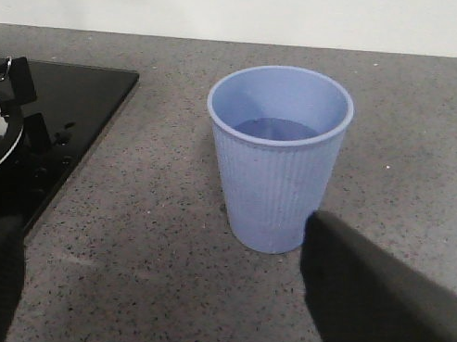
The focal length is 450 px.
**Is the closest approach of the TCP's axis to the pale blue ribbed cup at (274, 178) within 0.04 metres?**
no

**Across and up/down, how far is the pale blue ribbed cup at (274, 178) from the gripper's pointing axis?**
Right by 6 centimetres; down by 5 centimetres.

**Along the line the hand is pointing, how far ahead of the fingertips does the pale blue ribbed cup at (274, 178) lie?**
About 13 centimetres.

